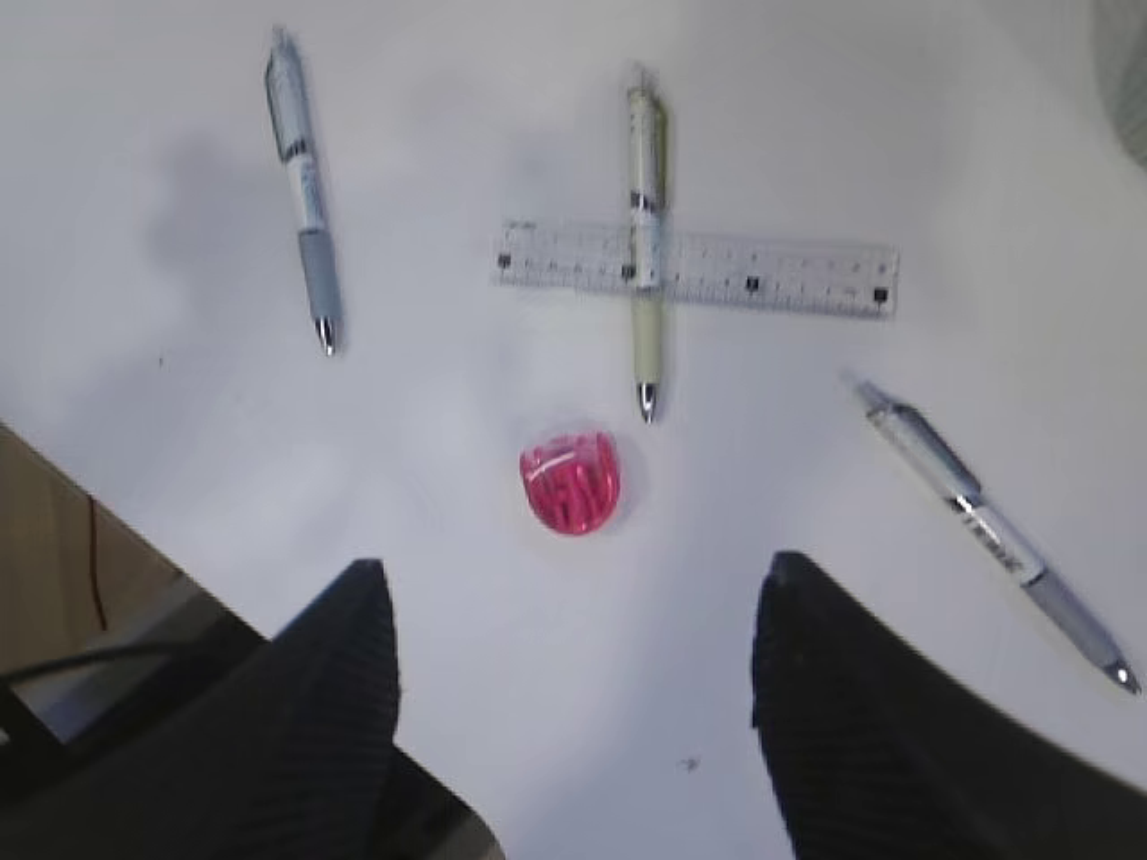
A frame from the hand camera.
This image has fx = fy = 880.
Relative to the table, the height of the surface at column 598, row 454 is 18 millimeters.
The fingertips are 242 millimeters off the table.
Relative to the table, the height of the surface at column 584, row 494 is 19 millimeters.
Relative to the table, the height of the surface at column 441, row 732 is 0 millimeters.
